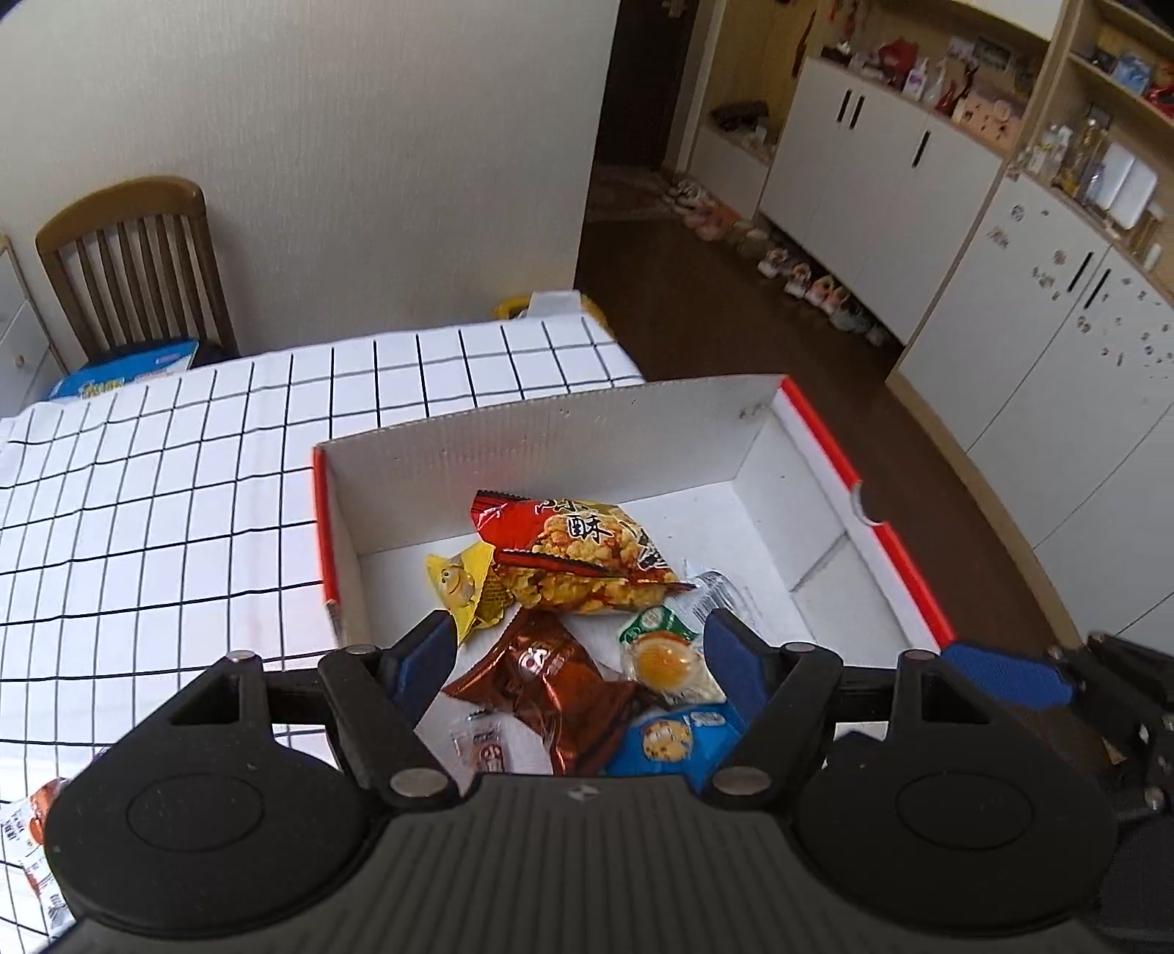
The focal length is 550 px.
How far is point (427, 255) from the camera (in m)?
1.087
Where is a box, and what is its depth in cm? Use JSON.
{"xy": [731, 472], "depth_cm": 39.6}
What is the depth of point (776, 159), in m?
1.947
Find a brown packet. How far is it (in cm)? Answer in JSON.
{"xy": [536, 674], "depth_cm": 25.1}
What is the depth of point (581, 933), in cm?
3.7
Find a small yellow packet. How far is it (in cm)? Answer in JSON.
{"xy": [467, 584], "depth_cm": 29.3}
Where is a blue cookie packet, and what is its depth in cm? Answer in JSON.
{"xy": [690, 740], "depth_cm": 24.6}
